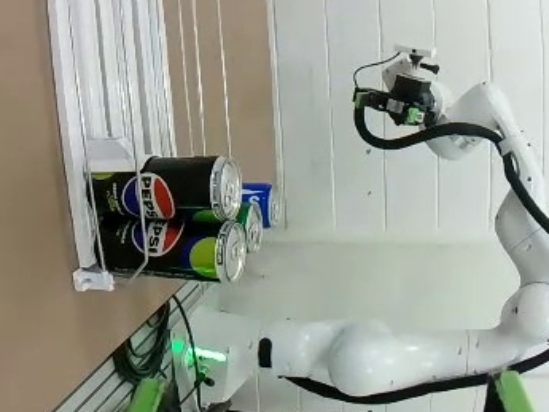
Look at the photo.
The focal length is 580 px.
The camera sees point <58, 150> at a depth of 48.7 centimeters.
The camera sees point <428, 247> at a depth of 207.5 centimeters.
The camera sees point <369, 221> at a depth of 214.5 centimeters.
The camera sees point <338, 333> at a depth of 105.5 centimeters.
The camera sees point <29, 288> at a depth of 45.4 centimeters.
